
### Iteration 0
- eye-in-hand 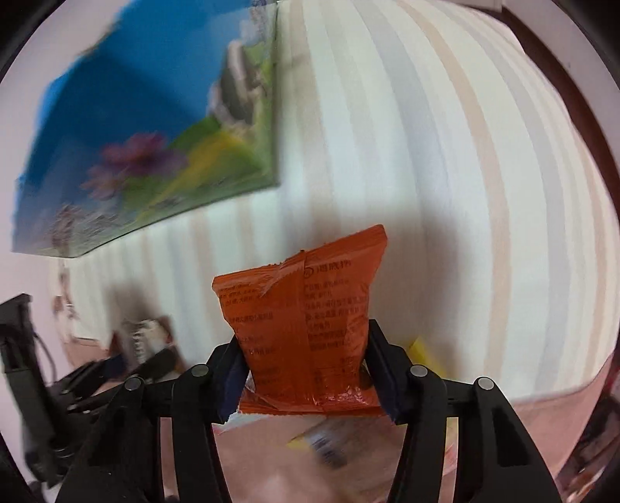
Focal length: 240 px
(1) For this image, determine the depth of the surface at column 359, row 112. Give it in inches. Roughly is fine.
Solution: 4 inches.

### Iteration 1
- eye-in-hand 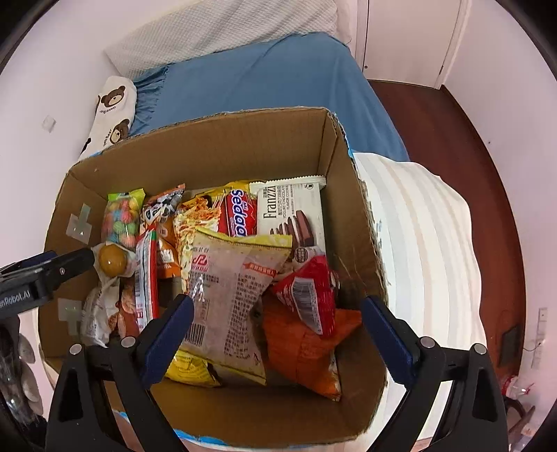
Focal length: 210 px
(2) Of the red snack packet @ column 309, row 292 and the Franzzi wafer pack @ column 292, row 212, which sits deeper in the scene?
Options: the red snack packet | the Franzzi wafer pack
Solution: the Franzzi wafer pack
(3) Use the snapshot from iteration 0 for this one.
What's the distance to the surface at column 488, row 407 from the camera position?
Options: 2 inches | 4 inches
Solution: 2 inches
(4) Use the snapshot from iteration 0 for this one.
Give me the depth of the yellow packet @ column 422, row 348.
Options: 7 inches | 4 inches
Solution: 4 inches
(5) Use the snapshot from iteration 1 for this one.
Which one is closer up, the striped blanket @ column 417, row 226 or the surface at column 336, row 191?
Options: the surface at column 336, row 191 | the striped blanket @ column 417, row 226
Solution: the surface at column 336, row 191
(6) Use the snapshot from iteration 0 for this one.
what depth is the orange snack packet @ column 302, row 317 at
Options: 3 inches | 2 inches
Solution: 3 inches
